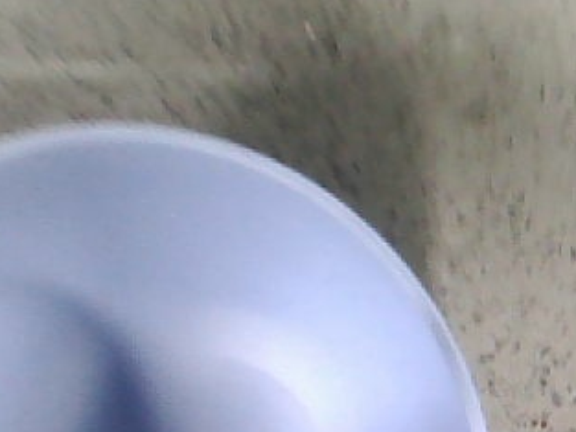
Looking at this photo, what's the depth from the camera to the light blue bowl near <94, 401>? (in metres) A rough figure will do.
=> 0.24
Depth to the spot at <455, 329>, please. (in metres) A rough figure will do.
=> 0.23
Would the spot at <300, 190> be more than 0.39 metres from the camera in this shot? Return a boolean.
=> false
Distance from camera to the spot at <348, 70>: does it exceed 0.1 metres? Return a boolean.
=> true
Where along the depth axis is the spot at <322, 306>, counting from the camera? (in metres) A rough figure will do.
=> 0.21
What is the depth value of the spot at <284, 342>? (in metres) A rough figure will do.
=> 0.23
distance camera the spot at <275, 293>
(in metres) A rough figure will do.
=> 0.22
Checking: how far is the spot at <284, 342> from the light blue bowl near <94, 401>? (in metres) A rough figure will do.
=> 0.05
